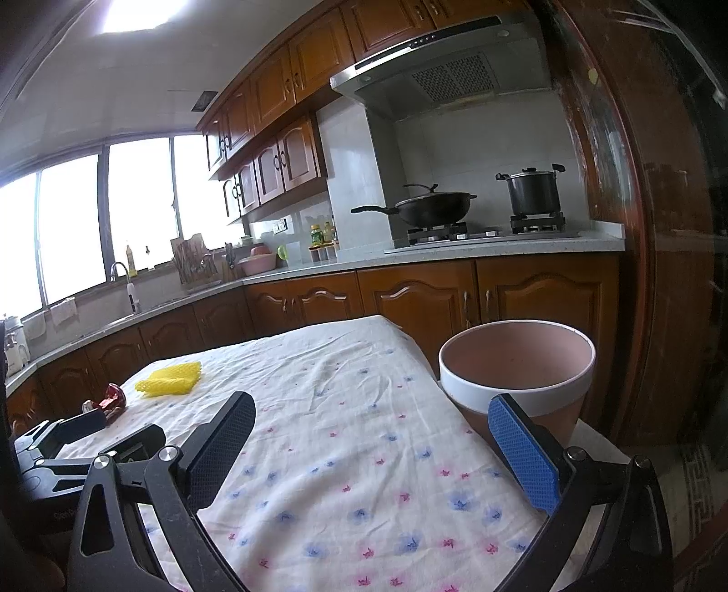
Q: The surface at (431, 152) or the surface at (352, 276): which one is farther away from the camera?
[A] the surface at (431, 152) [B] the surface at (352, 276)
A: [A]
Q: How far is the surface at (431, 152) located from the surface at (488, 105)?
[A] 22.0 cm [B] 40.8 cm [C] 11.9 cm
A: [B]
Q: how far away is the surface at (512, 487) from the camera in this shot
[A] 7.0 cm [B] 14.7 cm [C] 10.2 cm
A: [B]
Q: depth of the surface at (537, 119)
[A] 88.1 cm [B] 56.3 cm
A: [A]
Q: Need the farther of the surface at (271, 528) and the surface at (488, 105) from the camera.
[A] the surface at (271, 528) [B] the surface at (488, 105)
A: [B]
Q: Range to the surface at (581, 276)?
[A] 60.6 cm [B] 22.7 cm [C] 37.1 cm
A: [A]
